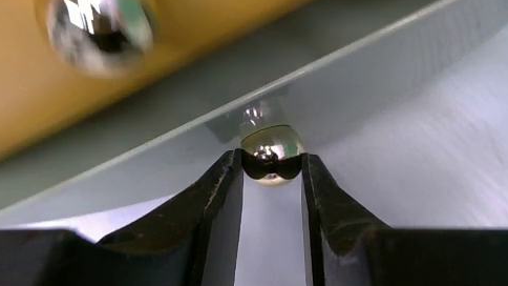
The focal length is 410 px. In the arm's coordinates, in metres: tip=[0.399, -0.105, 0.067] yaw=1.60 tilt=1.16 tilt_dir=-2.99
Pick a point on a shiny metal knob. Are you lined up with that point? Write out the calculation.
Shiny metal knob: pixel (99, 17)
Going straight down, the gripper lands at: (273, 162)
Error right in the picture ≈ -0.007 m
Error up in the picture ≈ 0.015 m
Picture right, in the arm's axes = (cos(yaw), sin(yaw)) = (cos(1.60), sin(1.60)) = (-0.029, 1.000)
Picture up, in the arm's axes = (-sin(yaw), cos(yaw)) = (-1.000, -0.029)
Move = error right × picture right + error up × picture up = -0.007 × (-0.029, 1.000) + 0.015 × (-1.000, -0.029) = (-0.015, -0.007) m
Goal = tip + move = (0.399, -0.105) + (-0.015, -0.007) = (0.384, -0.112) m
Length of the move = √((-0.015)² + (-0.007)²) = 0.017 m
Lined up (within 0.02 m)? 0.017 < 0.02, so yes
